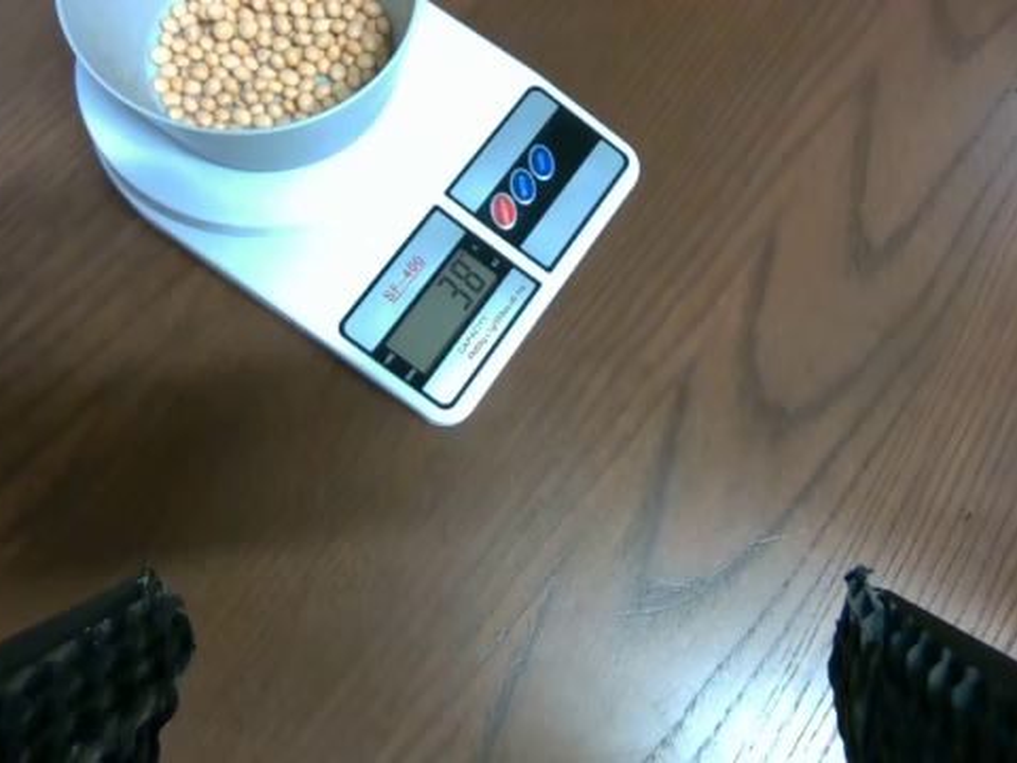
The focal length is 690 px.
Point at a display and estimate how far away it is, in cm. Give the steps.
Pixel: (465, 282)
Endpoints: (405, 358), (479, 264)
Size in pixels = sqrt((479 - 405)**2 + (358 - 264)**2) = 120 px
Real size ~ 5.0 cm
Distance = focal length * real size / size in pixels = 690 * 5.0 / 120 = 28.8 cm
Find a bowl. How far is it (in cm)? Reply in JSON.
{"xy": [121, 41], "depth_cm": 24.1}
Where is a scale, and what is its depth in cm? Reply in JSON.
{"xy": [409, 244], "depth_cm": 28.0}
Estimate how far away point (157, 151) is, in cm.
25.1
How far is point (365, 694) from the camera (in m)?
0.26
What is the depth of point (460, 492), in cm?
28.2
